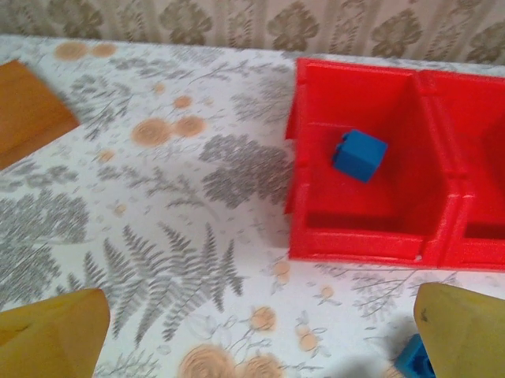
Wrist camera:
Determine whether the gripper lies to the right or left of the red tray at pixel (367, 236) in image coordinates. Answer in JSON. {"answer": "left"}
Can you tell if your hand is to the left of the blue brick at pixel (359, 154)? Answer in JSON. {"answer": true}
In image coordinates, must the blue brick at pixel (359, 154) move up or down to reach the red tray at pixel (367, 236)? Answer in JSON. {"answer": "down"}
